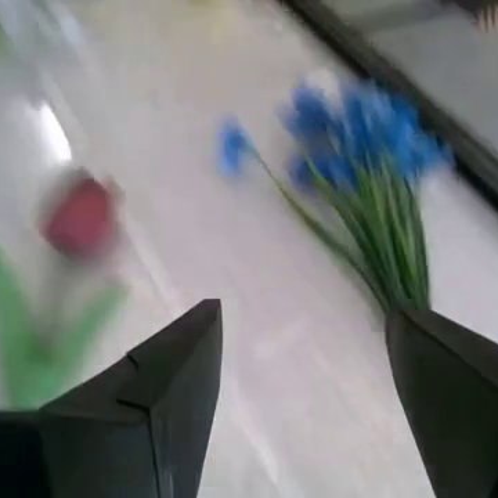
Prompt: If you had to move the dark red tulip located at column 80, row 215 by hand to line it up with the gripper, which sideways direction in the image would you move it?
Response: right

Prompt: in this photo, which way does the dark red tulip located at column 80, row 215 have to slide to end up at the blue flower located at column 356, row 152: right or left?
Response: right

